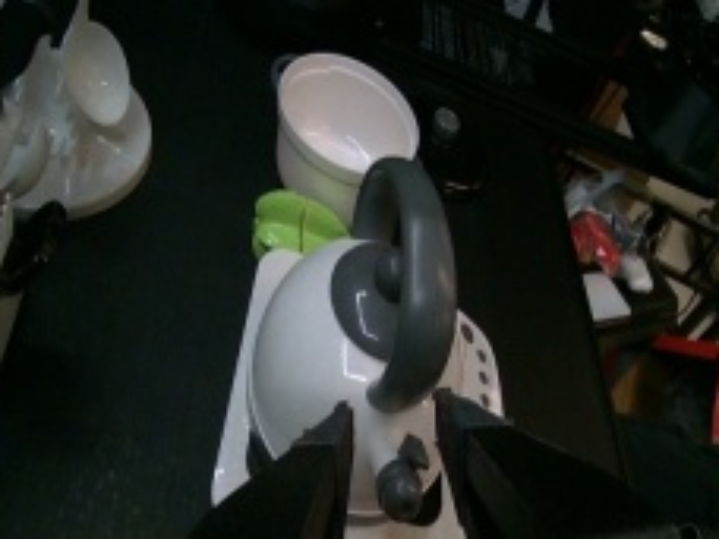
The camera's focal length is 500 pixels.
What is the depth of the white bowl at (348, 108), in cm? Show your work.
True span ≈ 12.9 cm
Edge pixels: (281, 180), (384, 77)
Span in the image = √((384 - 281)² + (180 - 77)²) = 146 px
Distance = focal length · true span / span in the image = 500 · 12.9 / 146 = 44.2 cm
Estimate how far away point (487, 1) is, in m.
0.77
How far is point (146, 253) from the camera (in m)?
0.35
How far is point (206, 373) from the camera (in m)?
0.32
